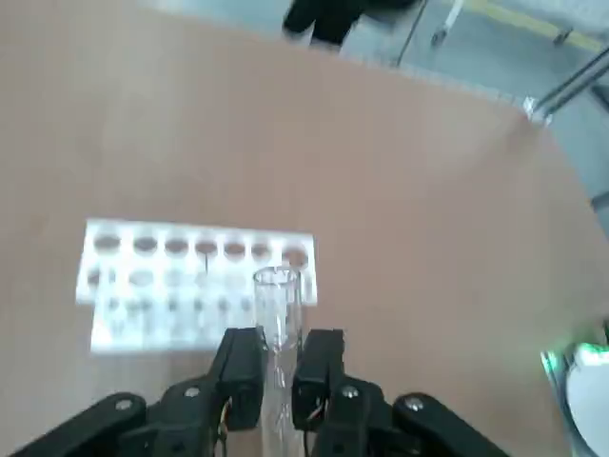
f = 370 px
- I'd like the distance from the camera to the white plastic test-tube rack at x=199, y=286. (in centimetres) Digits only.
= 34.4
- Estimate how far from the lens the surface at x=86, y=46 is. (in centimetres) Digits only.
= 53.2
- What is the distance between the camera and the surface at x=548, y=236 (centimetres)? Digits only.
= 69.3
